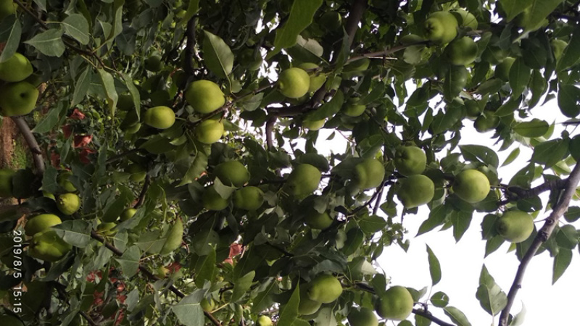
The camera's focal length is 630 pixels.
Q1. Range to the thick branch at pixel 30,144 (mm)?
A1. 1108 mm

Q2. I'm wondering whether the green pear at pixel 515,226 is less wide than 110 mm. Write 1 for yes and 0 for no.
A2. 1

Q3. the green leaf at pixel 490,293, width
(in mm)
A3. 44 mm

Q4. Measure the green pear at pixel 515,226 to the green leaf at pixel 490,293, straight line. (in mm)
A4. 131 mm

